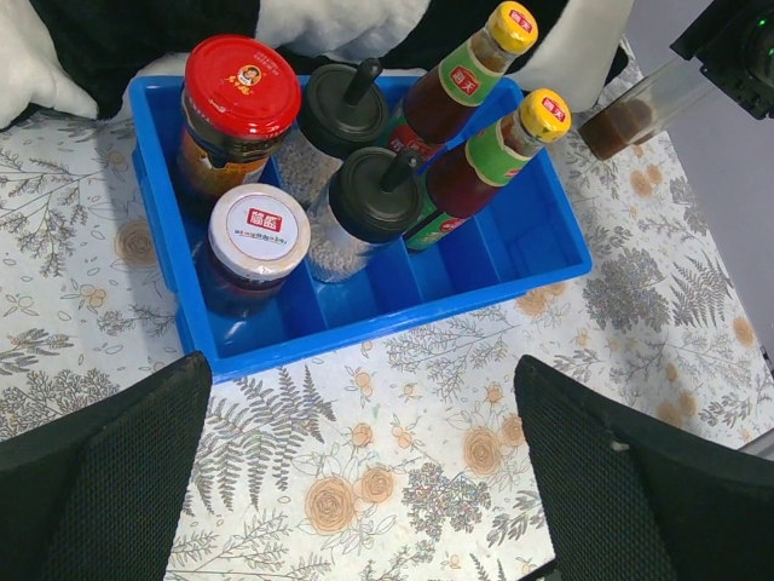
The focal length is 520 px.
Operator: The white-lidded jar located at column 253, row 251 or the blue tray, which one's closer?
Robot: the white-lidded jar
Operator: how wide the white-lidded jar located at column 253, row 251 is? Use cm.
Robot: 5.3 centimeters
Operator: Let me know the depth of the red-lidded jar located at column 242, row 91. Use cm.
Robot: 29.0 centimeters
